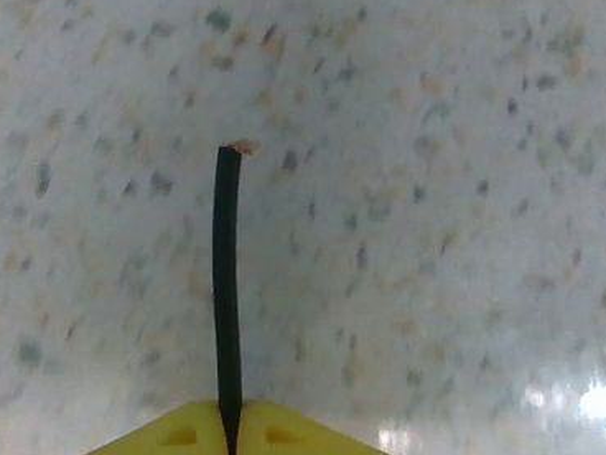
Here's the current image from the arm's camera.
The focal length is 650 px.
the spot at pixel (261, 71) depth (centimetres) ... 9
the spot at pixel (433, 4) depth (centimetres) ... 9
the spot at pixel (447, 76) depth (centimetres) ... 9
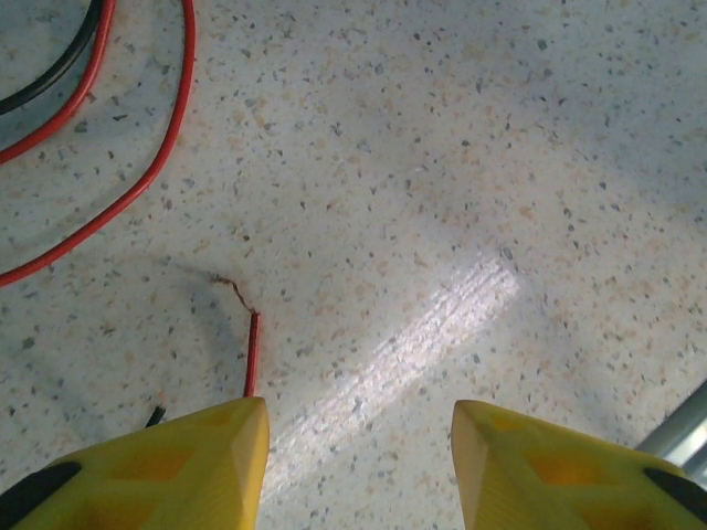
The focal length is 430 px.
the spot at pixel (24, 53) depth (centimetres) ... 13
the spot at pixel (682, 138) depth (centimetres) ... 17
the spot at pixel (62, 226) depth (centimetres) ... 13
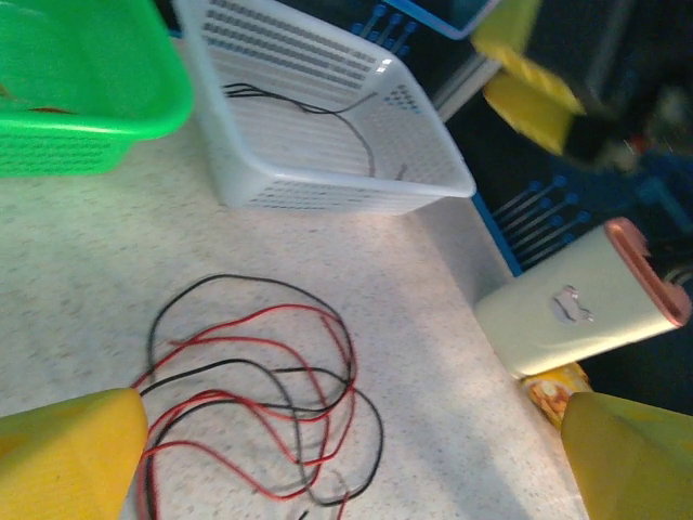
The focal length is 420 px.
the spot at pixel (351, 300) depth (centimetres) ... 46
the spot at pixel (380, 66) depth (centimetres) ... 61
the spot at pixel (173, 170) depth (centimetres) ... 41
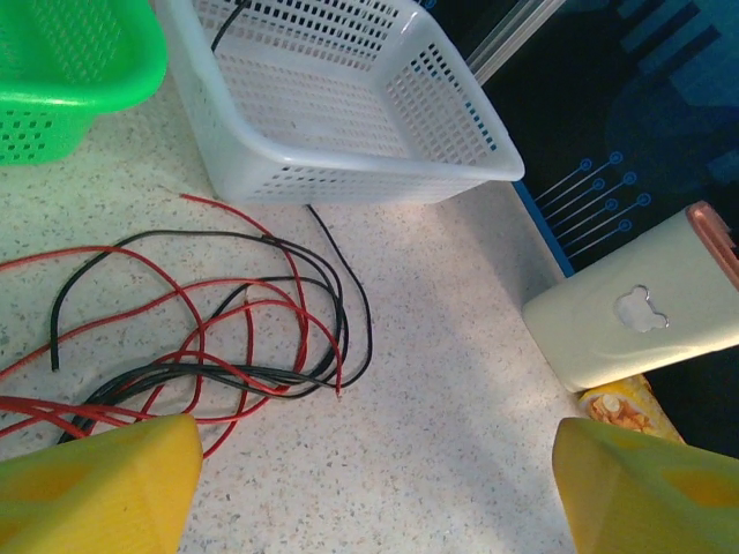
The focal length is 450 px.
the spot at pixel (644, 254) depth (centimetres) ... 43
the spot at pixel (58, 58) depth (centimetres) ... 30
the spot at pixel (151, 492) depth (centimetres) ... 8
